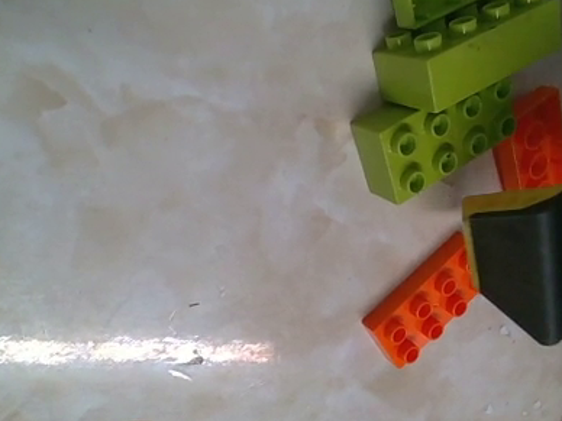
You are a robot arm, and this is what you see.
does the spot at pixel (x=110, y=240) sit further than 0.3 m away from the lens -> no
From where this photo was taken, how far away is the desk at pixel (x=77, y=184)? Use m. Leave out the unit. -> 0.180
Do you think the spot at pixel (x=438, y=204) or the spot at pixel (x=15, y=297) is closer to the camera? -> spot at pixel (x=15, y=297)
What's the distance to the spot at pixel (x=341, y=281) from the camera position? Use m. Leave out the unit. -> 0.241
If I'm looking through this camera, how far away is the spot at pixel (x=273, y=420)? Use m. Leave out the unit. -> 0.248
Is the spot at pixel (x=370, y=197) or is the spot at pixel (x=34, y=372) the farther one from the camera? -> spot at pixel (x=370, y=197)
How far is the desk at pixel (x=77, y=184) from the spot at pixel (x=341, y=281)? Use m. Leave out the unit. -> 0.114
